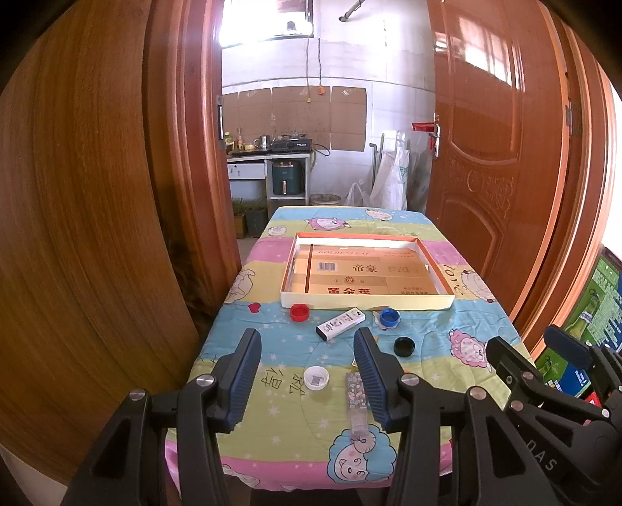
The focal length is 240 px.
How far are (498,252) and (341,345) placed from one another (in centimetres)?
70.9

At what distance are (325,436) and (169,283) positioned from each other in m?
0.258

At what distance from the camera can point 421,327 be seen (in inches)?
13.29

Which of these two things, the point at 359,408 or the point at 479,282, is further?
the point at 479,282

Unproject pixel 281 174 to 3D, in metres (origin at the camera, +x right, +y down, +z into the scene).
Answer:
(-0.225, -0.800, 1.841)

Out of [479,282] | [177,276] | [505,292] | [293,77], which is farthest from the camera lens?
[293,77]

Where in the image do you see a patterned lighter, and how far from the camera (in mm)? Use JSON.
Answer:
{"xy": [357, 397], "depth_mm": 251}

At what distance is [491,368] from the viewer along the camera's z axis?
0.255 meters

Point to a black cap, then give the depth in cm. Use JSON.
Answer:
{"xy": [403, 346], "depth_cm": 30.0}

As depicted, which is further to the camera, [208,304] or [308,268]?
[308,268]

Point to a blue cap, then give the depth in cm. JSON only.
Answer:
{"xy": [389, 317], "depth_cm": 36.0}

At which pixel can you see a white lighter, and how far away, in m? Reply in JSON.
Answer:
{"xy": [341, 323], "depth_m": 0.344}

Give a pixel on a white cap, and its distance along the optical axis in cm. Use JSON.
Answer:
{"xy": [316, 378], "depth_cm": 27.2}

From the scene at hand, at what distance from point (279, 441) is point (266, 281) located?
0.957 ft

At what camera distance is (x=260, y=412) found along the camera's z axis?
0.763 feet

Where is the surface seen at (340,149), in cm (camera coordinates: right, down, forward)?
(29.8, -116.8, 204.9)

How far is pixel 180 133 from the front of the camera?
0.246m

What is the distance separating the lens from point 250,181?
2.041 m

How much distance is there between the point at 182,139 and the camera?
0.253 m

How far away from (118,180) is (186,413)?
21.6 centimetres

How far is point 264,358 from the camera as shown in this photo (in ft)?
0.983

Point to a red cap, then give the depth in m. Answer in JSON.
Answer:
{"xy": [299, 312], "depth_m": 0.372}

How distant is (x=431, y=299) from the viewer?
0.357m
